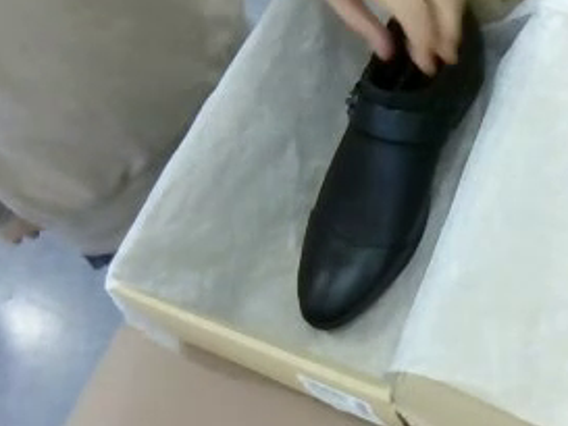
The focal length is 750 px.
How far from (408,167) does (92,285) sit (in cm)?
144.3

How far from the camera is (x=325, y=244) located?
0.54 m

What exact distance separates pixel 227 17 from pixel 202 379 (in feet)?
1.19

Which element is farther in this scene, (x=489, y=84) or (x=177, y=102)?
(x=177, y=102)

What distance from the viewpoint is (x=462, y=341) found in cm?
41.3

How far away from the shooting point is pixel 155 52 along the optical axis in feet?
2.19

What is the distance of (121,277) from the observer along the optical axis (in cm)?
51.5

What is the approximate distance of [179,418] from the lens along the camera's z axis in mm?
568

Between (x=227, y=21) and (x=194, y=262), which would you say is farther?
(x=227, y=21)

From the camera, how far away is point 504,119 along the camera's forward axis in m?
0.46

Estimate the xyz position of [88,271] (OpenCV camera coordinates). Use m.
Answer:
(-0.495, 0.144, 1.862)

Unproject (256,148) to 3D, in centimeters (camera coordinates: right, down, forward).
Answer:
(-2.2, -5.1, 59.5)

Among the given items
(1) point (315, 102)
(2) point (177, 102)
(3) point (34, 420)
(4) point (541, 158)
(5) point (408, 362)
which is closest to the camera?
(5) point (408, 362)

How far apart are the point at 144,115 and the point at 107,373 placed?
9.41 inches

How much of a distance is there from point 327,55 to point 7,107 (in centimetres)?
27.0

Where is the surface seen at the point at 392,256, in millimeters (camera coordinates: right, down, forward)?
(77, 31, 533)

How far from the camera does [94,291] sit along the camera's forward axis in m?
1.83

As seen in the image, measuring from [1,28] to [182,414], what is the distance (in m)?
0.33

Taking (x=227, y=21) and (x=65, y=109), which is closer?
(x=65, y=109)

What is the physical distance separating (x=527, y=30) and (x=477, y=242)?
0.16 meters

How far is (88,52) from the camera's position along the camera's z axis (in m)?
0.61

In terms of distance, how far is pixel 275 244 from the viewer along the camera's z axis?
610mm

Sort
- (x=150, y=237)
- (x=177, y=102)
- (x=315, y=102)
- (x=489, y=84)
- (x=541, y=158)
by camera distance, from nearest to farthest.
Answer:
1. (x=541, y=158)
2. (x=150, y=237)
3. (x=489, y=84)
4. (x=315, y=102)
5. (x=177, y=102)
